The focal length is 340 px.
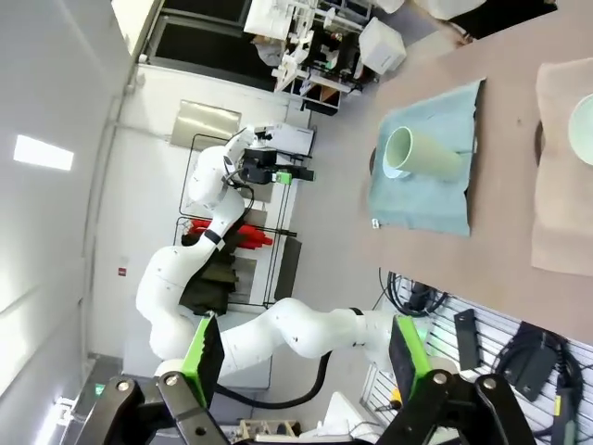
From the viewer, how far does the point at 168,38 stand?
11.777ft

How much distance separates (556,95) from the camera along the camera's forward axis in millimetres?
418

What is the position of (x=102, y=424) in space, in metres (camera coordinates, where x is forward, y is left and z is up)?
(0.069, 0.053, -0.052)

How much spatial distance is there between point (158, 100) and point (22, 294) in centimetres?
283.1

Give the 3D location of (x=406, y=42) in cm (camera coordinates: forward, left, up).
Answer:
(245.2, -91.3, 163.0)

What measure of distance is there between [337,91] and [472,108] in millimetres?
3010

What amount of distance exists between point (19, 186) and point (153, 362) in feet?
9.742

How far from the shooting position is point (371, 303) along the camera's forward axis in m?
2.372

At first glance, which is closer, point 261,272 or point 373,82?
point 373,82

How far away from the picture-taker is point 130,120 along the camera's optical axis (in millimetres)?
3663

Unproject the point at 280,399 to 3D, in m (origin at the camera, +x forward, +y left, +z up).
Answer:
(3.684, 0.230, -1.984)

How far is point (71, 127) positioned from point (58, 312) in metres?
1.825

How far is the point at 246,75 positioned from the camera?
3944mm

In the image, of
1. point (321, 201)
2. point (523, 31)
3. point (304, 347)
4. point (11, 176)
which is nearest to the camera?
point (523, 31)

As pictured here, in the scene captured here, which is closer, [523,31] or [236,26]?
[523,31]

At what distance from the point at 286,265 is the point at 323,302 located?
123.0 centimetres

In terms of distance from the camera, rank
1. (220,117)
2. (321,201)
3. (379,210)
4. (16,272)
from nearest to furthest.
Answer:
(379,210) < (16,272) < (321,201) < (220,117)

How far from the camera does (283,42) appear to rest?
3.158m

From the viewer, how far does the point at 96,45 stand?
7.410 ft

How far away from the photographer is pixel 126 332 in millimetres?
3922

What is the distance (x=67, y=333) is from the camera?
3.014 meters

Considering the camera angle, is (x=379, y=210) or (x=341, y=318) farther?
(x=379, y=210)

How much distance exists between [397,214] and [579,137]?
53.8 cm
